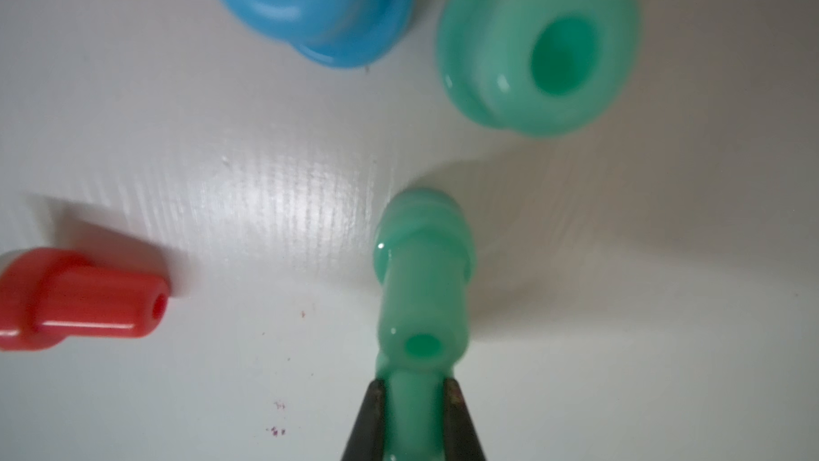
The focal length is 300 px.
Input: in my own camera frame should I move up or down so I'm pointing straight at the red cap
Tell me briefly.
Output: Head up to aim at the red cap.
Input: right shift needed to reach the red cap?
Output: Nope.
